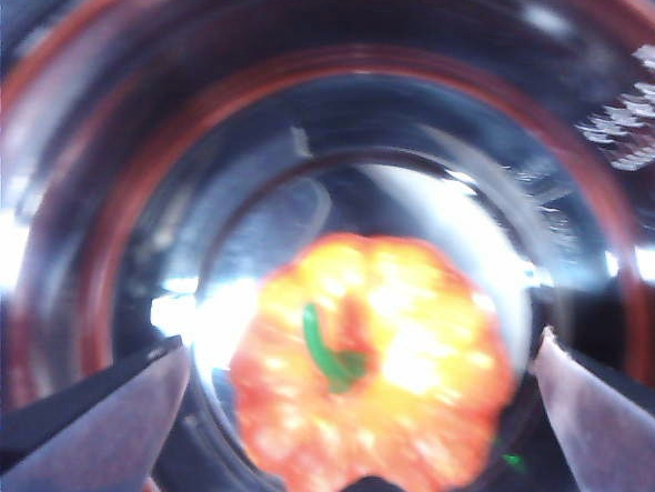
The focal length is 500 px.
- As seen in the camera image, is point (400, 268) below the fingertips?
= no
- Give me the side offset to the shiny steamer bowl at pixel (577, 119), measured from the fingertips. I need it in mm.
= right by 66
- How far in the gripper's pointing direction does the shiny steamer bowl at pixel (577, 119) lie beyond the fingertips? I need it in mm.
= 43
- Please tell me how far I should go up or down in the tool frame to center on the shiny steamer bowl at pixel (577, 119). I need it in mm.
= up by 54
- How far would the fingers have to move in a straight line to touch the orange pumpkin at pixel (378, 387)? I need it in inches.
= 0.6
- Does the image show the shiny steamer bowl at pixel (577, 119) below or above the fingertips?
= above
